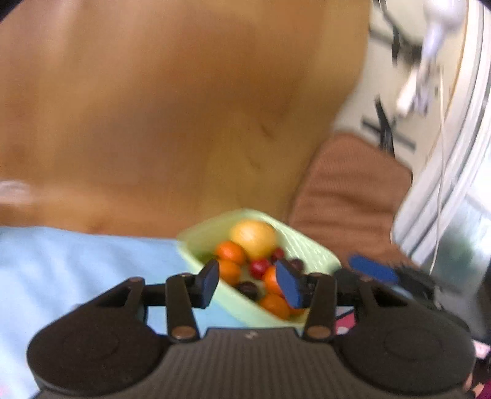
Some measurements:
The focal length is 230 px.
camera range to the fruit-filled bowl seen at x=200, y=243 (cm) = 28.1
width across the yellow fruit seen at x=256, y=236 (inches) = 2.5
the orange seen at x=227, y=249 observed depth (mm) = 291
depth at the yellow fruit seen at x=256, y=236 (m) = 0.307
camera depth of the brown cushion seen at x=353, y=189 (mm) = 435
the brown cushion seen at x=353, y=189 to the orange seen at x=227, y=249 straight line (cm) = 29.6
